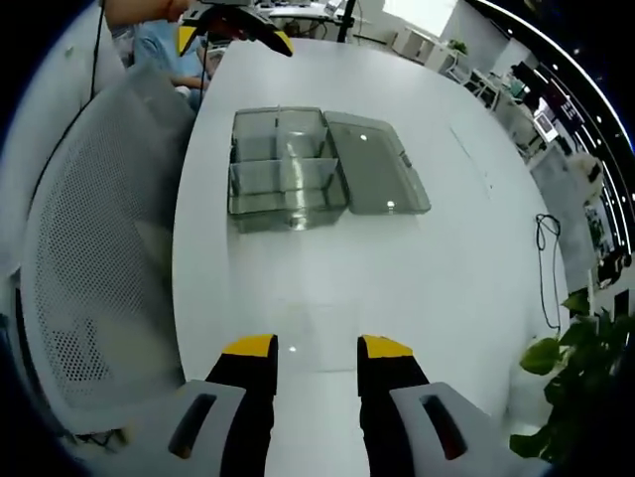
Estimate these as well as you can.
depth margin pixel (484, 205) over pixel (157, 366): 0.191 metres.
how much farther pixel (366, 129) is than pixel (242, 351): 0.194 metres.
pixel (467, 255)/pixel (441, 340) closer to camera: Pixel (441, 340).
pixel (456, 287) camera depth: 0.242 metres.
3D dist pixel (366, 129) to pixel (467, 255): 0.247 metres.
